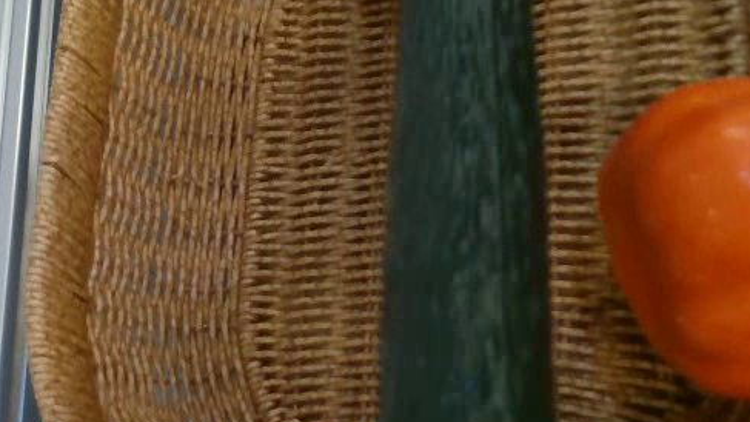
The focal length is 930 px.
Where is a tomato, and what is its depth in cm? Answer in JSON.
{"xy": [704, 244], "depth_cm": 22.3}
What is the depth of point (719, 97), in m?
0.23
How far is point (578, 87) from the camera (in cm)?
32.2
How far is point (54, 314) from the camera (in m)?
0.34
